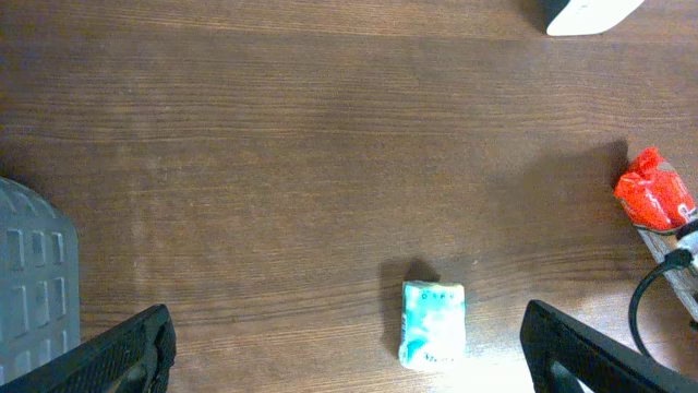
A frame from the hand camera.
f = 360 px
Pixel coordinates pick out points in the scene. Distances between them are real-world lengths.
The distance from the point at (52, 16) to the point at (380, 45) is 12 inches.
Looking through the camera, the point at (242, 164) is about 13 inches away.
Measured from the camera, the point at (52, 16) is 12 inches away.
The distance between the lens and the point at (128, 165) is 12 inches.
